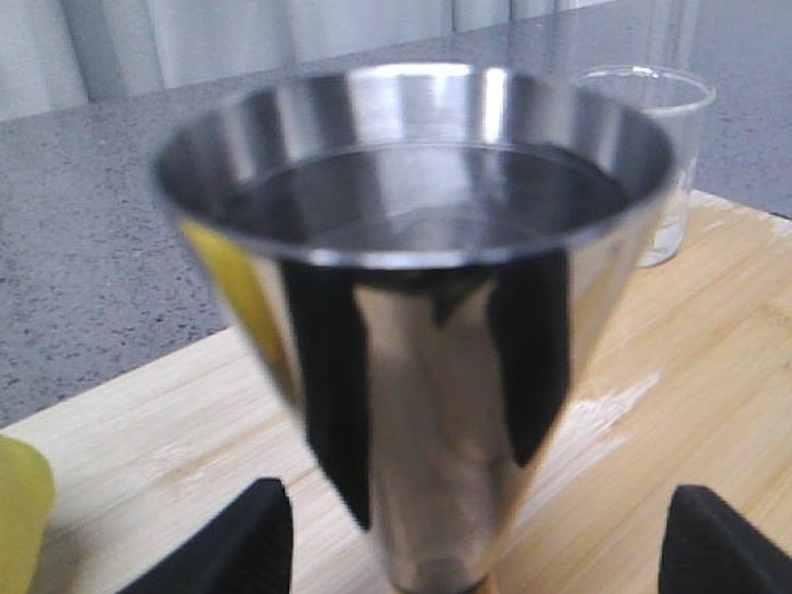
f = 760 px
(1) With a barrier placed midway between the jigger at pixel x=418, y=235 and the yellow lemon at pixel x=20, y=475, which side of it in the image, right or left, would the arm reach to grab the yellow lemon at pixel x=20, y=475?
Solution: left
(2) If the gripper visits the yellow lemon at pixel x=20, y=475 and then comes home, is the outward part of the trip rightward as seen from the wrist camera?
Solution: no
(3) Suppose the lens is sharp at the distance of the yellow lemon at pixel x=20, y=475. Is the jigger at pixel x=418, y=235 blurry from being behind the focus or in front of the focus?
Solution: in front of the focus
